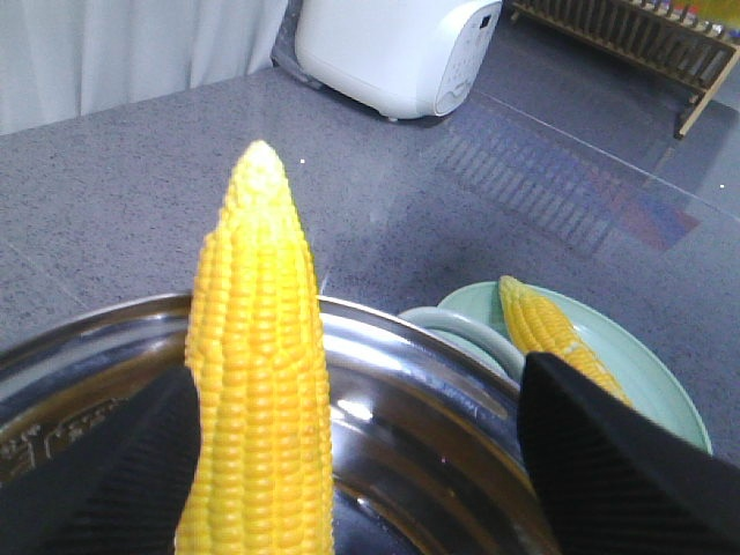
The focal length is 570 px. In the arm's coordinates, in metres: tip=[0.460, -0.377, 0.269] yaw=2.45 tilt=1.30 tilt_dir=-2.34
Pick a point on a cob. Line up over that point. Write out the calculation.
Cob: pixel (260, 380)
Spot straight below the gripper: (303, 513)
Error right in the picture ≈ -0.018 m
Error up in the picture ≈ 0.025 m
Picture right, in the arm's axes = (cos(yaw), sin(yaw)) = (cos(2.45), sin(2.45)) = (-0.770, 0.638)
Picture up, in the arm's axes = (-sin(yaw), cos(yaw)) = (-0.638, -0.770)
Move = error right × picture right + error up × picture up = -0.018 × (-0.770, 0.638) + 0.025 × (-0.638, -0.770) = (-0.002, -0.031) m
New position = tip + move = (0.460, -0.377) + (-0.002, -0.031) = (0.458, -0.408) m
Length of the move = √((-0.002)² + (-0.031)²) = 0.031 m
Lined up before moving (within 0.02 m)? 0.031 ≥ 0.02, so no
